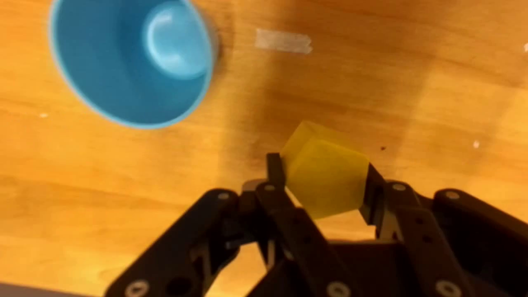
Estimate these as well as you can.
Q1. Trimming the picture strip by strip from its bottom, does the yellow cube at (x=330, y=177) survive longer than the whitish tape strip?
[a] no
[b] yes
A1. [a] no

Q2. By the rule that equal-sized things look smaller with distance, which of two equal-sized objects at these positions would seem largest, the yellow cube at (x=330, y=177) or the whitish tape strip?
[a] the yellow cube
[b] the whitish tape strip
A2. [a] the yellow cube

